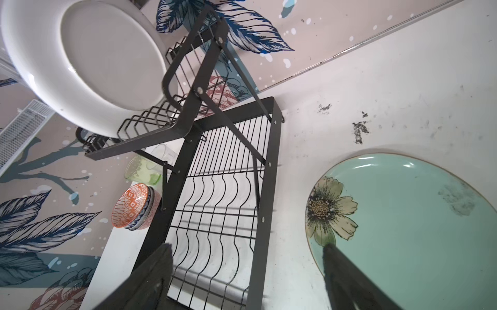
distance gripper fingertips→the white plate at (x=87, y=49), in mm? Leave out the unit.
Answer:
283
Tell me the gap between the fingertips and the dish rack at (x=213, y=218). In mm, please. Leave out the unit.
Answer:
324
How far is the painted flower at (x=328, y=207) from me, looking through this camera, in mm? Leave out the unit.
Answer:
277
Estimate how far the painted flower at (x=328, y=207) sits to the left or right of the gripper tips. In mm, please. Leave out the unit. Count right as positive.
Answer:
131
